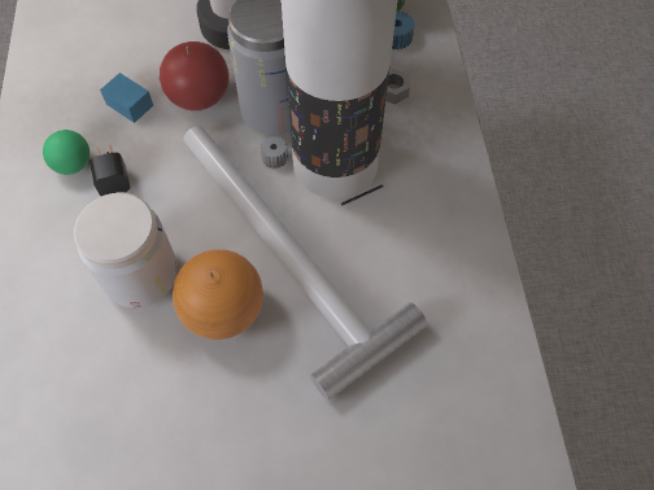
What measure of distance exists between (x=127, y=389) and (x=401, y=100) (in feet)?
1.344

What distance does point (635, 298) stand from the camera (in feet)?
5.082

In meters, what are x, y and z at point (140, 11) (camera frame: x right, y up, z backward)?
(-0.226, 0.284, -0.809)

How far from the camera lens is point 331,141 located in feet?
1.975

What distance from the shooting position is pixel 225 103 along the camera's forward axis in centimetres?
74.5

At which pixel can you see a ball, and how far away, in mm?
[66, 152], 666 mm

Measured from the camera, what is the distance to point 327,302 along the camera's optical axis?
0.612 meters

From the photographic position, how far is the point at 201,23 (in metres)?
0.762

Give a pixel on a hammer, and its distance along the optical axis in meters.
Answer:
[310,279], 0.621 meters

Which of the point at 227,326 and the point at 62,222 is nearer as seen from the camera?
the point at 227,326

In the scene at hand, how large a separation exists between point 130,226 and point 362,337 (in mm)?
219

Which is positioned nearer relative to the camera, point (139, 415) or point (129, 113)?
point (139, 415)

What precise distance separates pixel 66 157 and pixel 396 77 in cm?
35.7

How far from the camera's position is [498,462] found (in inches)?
22.64

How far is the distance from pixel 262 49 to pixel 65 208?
261mm

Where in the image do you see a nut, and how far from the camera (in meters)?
[401, 82], 0.746 meters

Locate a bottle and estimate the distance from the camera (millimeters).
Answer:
[338, 46], 495 millimeters

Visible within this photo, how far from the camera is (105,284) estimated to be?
0.588 m

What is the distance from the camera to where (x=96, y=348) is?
61.7 centimetres

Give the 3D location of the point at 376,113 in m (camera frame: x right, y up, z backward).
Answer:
(0.043, 0.115, -0.592)
